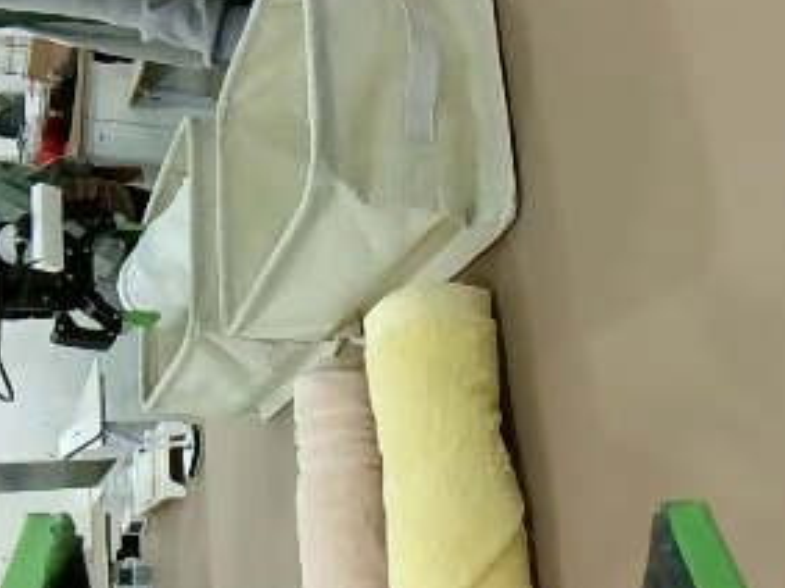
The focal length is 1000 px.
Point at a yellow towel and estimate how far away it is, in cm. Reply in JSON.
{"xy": [453, 503], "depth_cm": 53.9}
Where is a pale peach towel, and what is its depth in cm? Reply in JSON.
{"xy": [342, 558], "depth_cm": 68.1}
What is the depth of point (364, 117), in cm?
56.9
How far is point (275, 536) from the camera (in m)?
1.035
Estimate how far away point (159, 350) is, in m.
1.068
